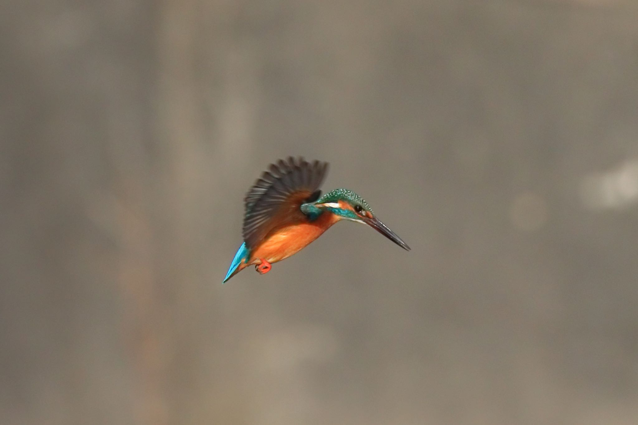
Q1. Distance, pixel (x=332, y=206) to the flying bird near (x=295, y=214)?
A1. 32mm.

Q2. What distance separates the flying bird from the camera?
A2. 863mm.

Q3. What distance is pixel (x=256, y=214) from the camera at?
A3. 853mm.

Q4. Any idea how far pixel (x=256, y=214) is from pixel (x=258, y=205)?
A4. 8mm.

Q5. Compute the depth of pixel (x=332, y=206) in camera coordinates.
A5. 850mm.

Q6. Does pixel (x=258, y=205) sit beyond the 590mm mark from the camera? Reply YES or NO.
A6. YES.

